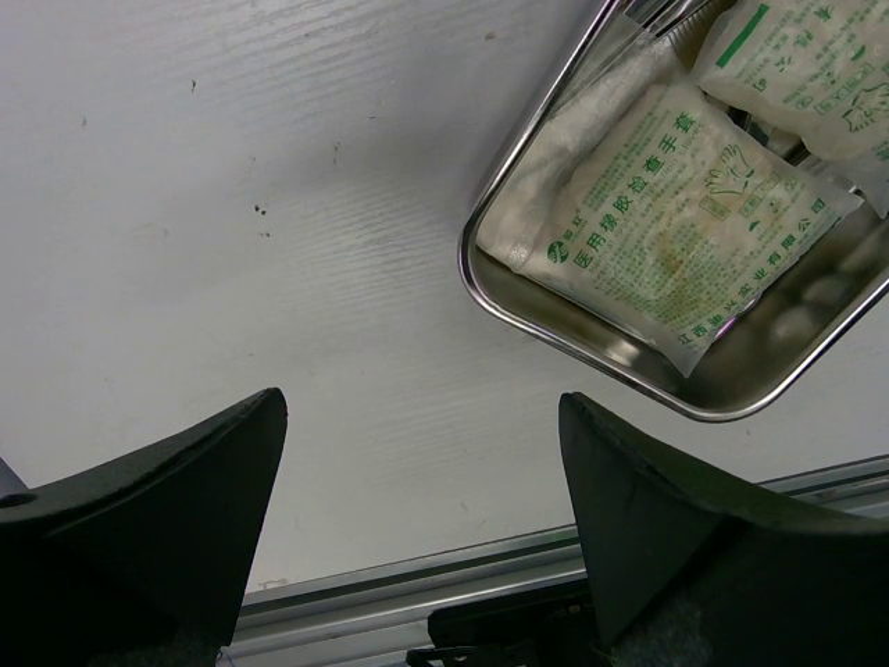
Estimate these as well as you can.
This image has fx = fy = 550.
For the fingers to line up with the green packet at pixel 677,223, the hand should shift 9.5cm right.
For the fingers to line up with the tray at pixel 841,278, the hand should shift 16.7cm right.
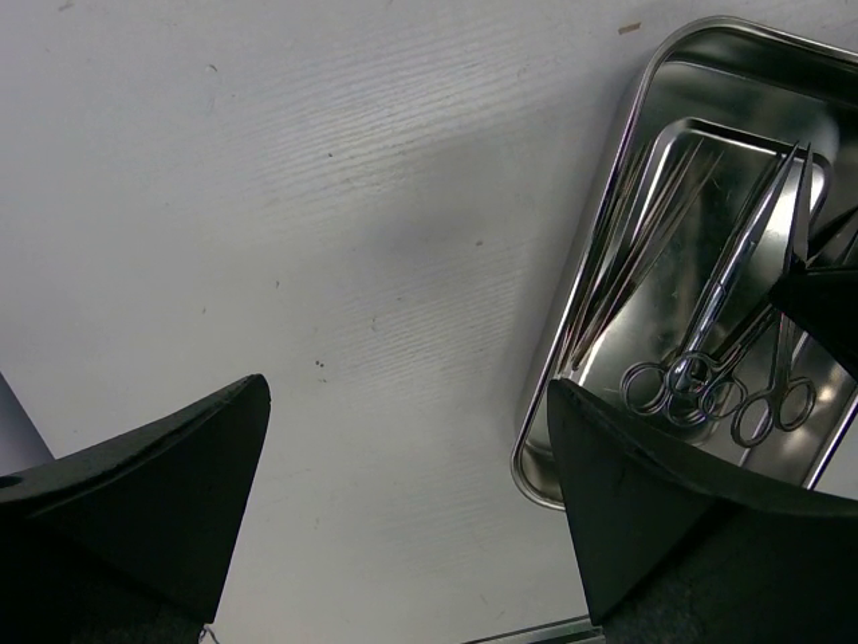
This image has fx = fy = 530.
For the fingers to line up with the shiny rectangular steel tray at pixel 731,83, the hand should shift 15.0cm right.
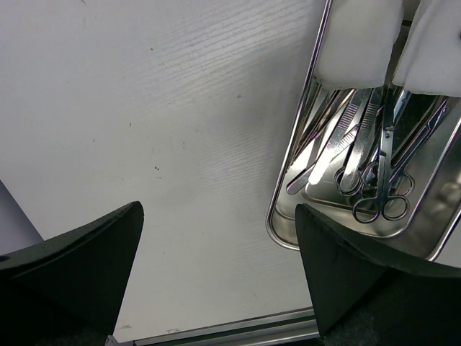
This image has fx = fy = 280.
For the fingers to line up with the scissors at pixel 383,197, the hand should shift 15.3cm right.
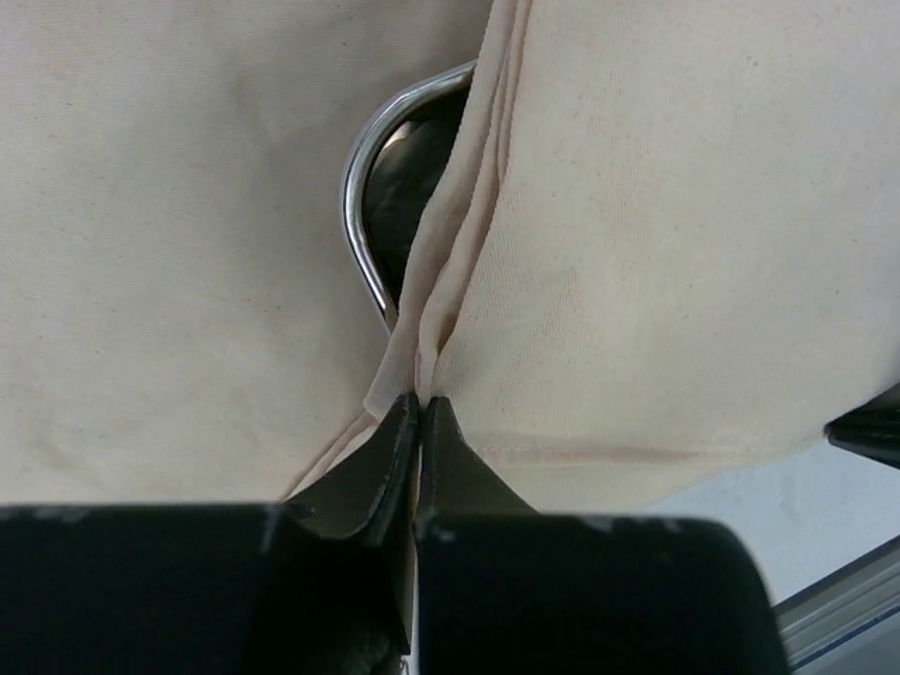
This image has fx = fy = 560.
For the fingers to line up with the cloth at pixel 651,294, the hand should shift 6.5cm right.
